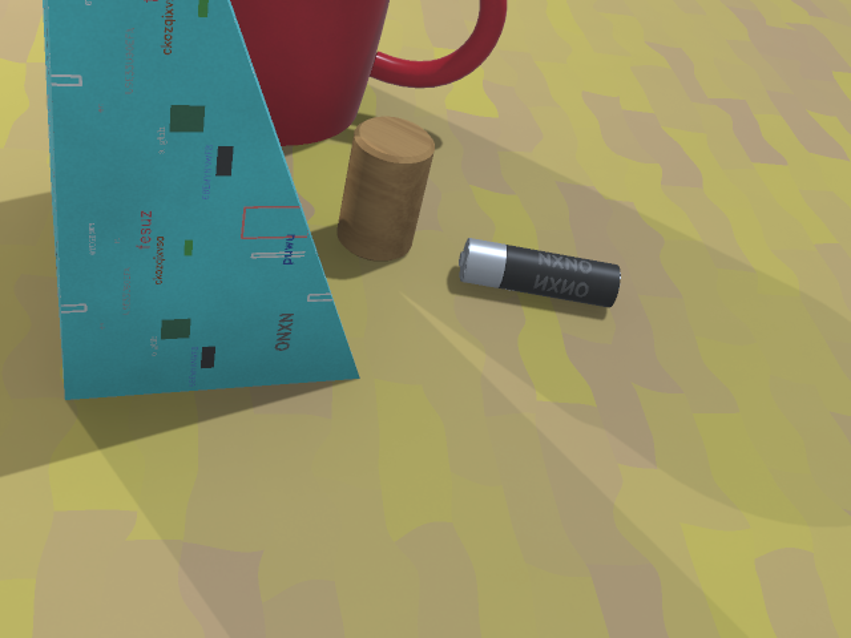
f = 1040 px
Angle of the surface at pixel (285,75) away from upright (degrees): 4°
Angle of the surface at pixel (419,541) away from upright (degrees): 90°
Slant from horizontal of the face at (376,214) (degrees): 90°
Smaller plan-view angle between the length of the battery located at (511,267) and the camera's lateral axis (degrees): 2°
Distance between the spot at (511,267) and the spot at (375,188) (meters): 0.05 m
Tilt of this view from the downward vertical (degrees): 50°
